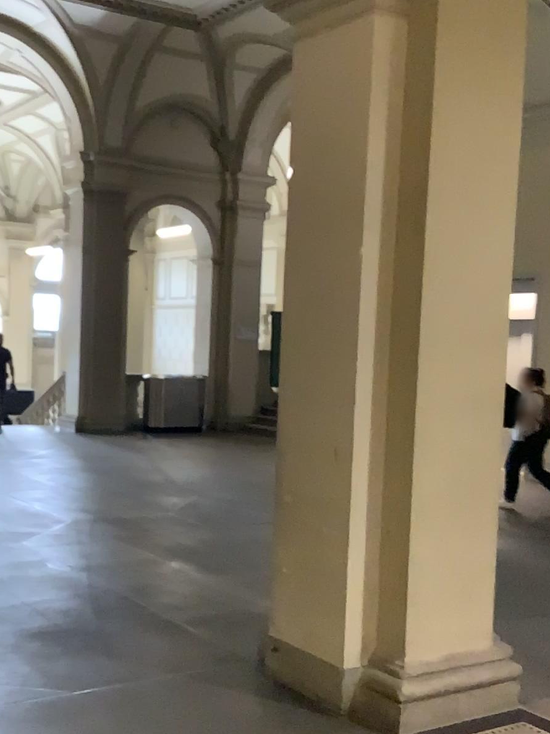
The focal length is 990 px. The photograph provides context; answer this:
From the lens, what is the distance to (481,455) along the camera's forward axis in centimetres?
445

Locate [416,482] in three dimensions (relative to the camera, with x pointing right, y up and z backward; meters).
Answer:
(0.61, -0.50, -4.33)

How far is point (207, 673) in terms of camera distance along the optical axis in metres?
4.73

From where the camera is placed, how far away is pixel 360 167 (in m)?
4.33

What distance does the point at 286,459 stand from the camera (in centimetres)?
474

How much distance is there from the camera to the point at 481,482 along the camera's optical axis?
4452 mm

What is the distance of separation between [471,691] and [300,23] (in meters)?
3.11

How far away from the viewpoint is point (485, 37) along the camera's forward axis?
14.5 ft

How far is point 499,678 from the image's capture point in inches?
178

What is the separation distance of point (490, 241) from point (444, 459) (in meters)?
0.99

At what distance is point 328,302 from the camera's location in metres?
4.52

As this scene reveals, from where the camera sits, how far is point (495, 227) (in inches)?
177

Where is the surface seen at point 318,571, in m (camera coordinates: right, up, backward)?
(0.20, -0.95, -4.58)

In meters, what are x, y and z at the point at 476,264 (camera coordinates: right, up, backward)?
(0.88, 0.44, -4.41)
